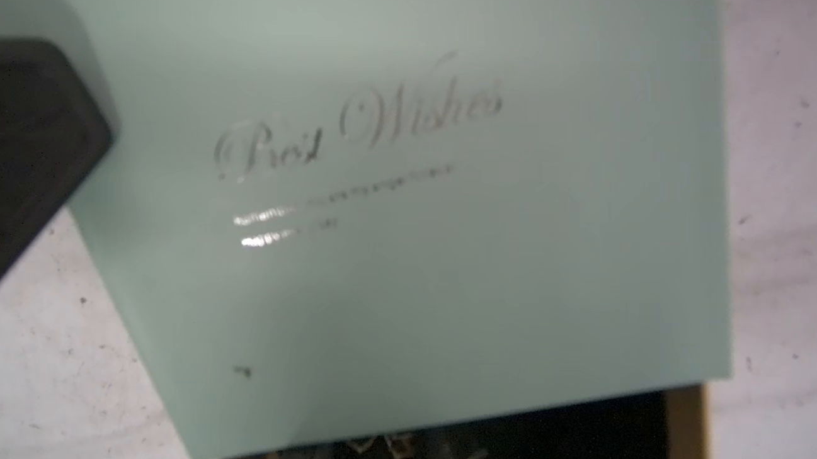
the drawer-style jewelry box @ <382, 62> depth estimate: 2.3 inches
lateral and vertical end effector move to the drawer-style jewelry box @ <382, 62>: left by 0.0 inches, up by 2.9 inches
